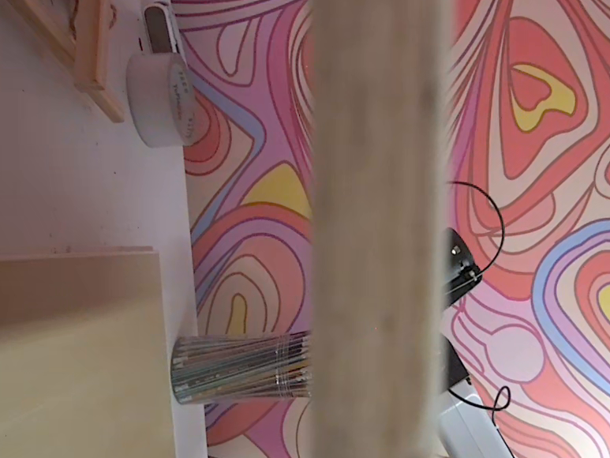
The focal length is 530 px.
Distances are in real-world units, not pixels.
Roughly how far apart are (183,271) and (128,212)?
161 mm

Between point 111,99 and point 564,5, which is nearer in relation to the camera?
point 111,99

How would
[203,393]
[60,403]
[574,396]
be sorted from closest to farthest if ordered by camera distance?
[60,403]
[203,393]
[574,396]

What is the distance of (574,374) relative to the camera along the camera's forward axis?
76.3 centimetres

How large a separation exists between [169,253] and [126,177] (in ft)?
0.42

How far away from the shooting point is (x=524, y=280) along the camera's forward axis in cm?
78.0

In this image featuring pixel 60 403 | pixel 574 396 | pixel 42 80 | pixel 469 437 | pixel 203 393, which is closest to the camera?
pixel 60 403

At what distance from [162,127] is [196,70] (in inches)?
9.51

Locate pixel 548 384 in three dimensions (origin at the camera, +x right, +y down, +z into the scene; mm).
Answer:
(380, 226, 768)

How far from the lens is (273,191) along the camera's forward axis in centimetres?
83.6

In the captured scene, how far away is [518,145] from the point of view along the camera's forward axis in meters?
0.79

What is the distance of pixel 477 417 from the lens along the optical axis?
53.0 cm

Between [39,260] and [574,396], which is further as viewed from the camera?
[574,396]

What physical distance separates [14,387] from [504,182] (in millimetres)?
675

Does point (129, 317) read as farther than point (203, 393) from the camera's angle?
No

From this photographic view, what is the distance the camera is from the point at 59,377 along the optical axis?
429 mm

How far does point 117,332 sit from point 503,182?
0.57 meters

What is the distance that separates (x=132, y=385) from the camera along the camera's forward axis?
551 mm

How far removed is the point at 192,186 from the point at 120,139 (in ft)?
0.84

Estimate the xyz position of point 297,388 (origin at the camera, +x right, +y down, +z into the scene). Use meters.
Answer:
(-0.008, 0.192, 0.658)

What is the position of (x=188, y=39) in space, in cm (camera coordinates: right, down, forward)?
(-17.1, -26.1, 86.9)

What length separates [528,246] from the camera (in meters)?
0.78

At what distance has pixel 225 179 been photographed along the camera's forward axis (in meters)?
0.85
